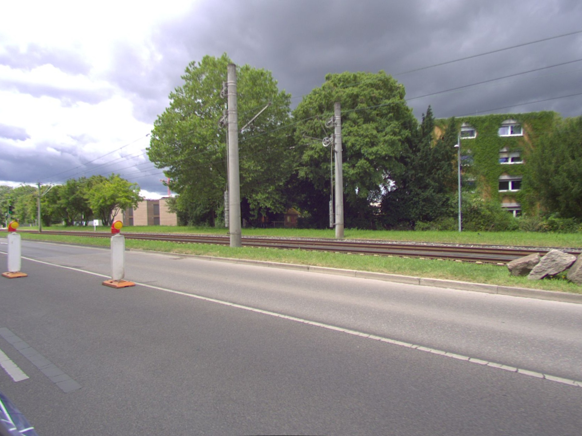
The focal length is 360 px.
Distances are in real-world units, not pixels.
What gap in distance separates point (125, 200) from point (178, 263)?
4366 centimetres

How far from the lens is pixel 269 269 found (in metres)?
10.7

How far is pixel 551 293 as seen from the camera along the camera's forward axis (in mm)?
6451

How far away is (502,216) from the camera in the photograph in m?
28.1

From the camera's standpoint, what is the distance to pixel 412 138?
31.6 m

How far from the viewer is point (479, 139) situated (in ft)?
117

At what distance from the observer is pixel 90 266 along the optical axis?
466 inches

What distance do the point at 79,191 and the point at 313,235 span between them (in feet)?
158

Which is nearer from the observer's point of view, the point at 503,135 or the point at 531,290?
the point at 531,290

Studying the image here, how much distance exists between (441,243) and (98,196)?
1888 inches

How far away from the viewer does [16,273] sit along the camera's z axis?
33.0 ft

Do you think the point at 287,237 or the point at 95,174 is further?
the point at 95,174

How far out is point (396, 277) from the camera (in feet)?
27.5

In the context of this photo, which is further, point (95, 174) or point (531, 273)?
point (95, 174)

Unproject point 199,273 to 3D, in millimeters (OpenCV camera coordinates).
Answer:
(-2553, 1482, 10035)

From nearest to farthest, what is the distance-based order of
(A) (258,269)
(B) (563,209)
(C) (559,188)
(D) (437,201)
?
(A) (258,269)
(C) (559,188)
(D) (437,201)
(B) (563,209)

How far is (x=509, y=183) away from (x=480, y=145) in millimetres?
6933

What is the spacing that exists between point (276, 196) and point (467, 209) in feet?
53.5

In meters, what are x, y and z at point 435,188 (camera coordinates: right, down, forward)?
(12.17, -2.46, 30.78)

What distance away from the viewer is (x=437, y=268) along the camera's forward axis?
27.7ft

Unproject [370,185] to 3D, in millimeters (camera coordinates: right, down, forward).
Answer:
(6751, -2715, 30838)

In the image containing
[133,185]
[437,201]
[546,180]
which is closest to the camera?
[546,180]

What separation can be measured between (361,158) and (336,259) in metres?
20.7
